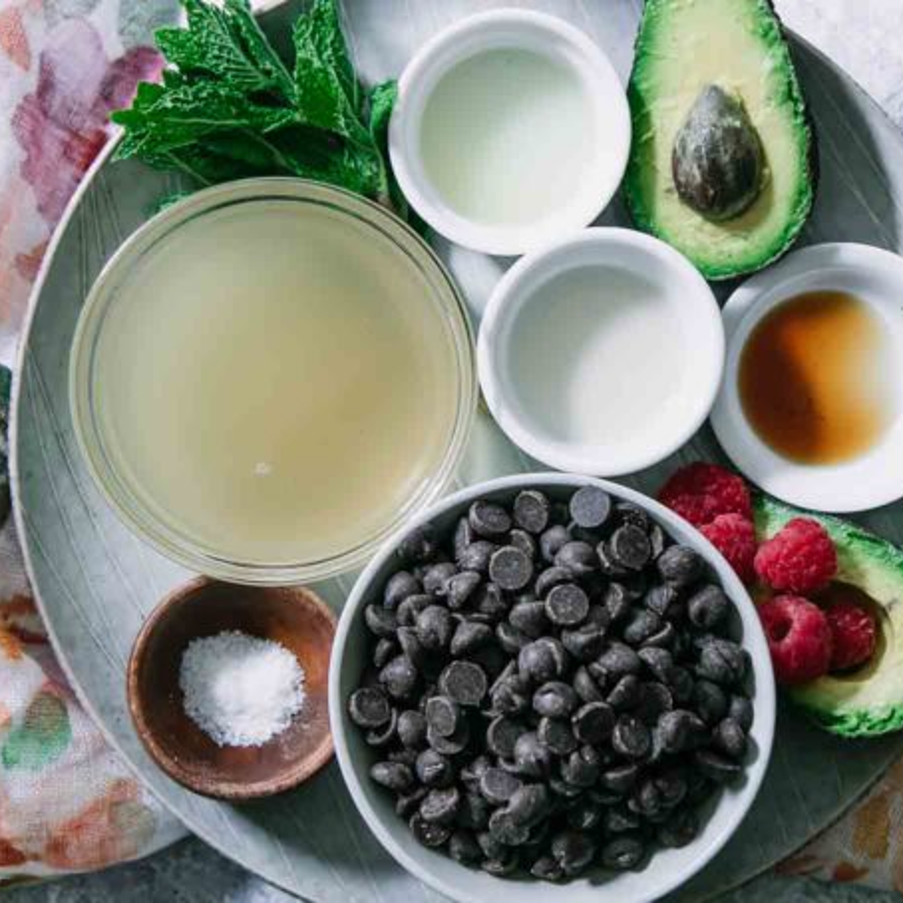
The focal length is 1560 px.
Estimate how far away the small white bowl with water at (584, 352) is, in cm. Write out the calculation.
Edge pixels: (602, 226), (602, 478)
Actual size: about 8.1 cm
Size in the image = 478 - 226 = 252 px
Depth = focal length * actual size / size in the image = 1560 * 8.1 / 252 = 50.1 cm
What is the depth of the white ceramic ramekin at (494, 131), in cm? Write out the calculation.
Edge pixels: (508, 7), (508, 257)
Actual size: about 7.9 cm
Size in the image = 257 - 7 = 250 px
Depth = focal length * actual size / size in the image = 1560 * 7.9 / 250 = 49.3 cm
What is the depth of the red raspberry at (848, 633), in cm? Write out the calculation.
Edge pixels: (851, 602), (851, 672)
Actual size: about 2.2 cm
Size in the image = 672 - 602 = 70 px
Depth = focal length * actual size / size in the image = 1560 * 2.2 / 70 = 49.0 cm
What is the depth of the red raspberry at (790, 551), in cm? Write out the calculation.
Edge pixels: (753, 560), (837, 560)
Actual size: about 2.5 cm
Size in the image = 837 - 753 = 84 px
Depth = focal length * actual size / size in the image = 1560 * 2.5 / 84 = 46.4 cm
